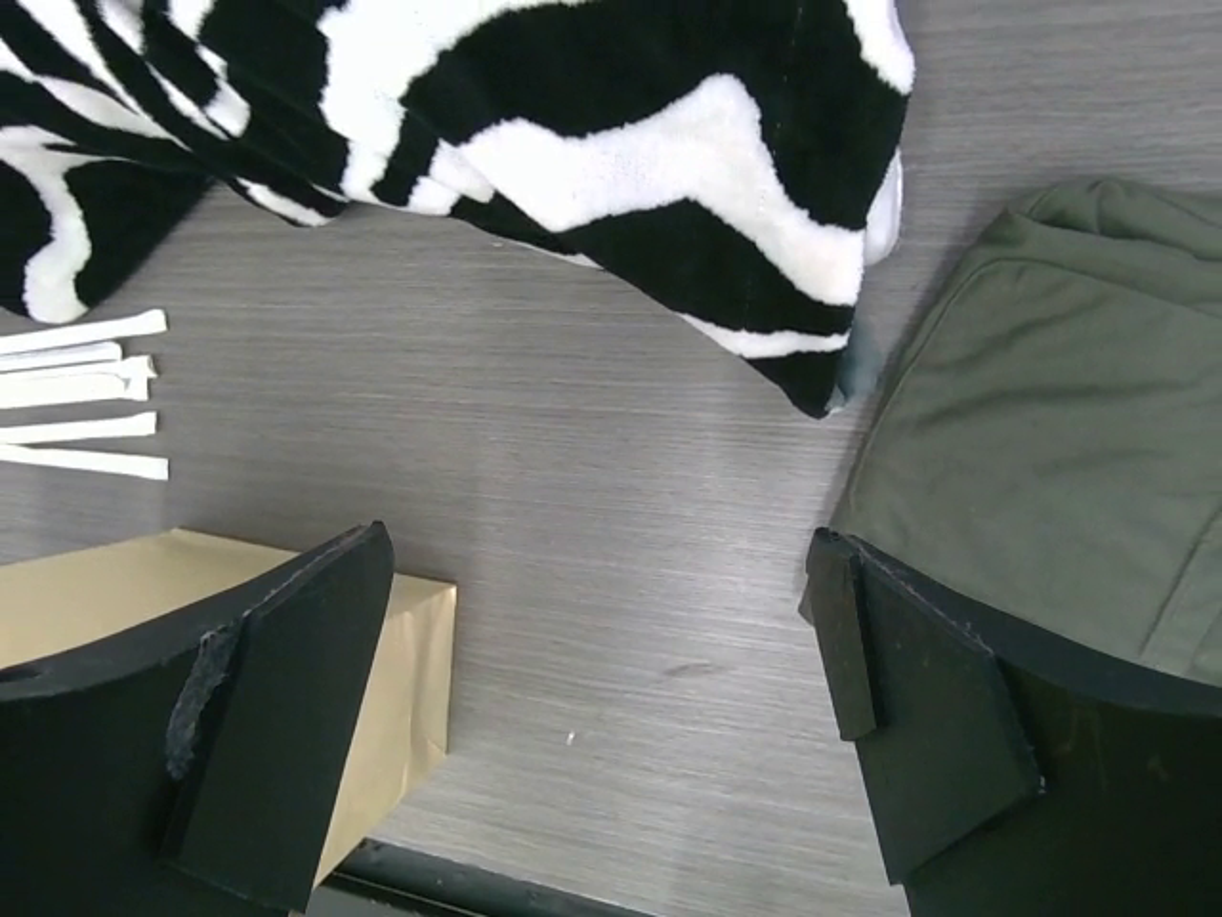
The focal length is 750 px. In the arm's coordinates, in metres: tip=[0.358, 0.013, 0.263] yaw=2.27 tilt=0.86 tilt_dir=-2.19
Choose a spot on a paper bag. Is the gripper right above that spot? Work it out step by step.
Paper bag: pixel (90, 593)
Going straight down, the gripper lands at: (742, 471)
Gap right in the picture ~ -0.295 m
Gap up in the picture ~ -0.060 m
Picture right, in the arm's axes = (cos(yaw), sin(yaw)) = (cos(2.27), sin(2.27)) = (-0.644, 0.765)
Picture up, in the arm's axes = (-sin(yaw), cos(yaw)) = (-0.765, -0.644)
Move = gap right * picture right + gap up * picture up = -0.295 * (-0.644, 0.765) + (-0.060) * (-0.765, -0.644) = (0.236, -0.187) m
New position = tip + move = (0.358, 0.013) + (0.236, -0.187) = (0.594, -0.174) m
Length of the move = sqrt(0.236**2 + (-0.187)**2) = 0.301 m
Lined up (within 0.02 m)? 0.301 >= 0.02, so no
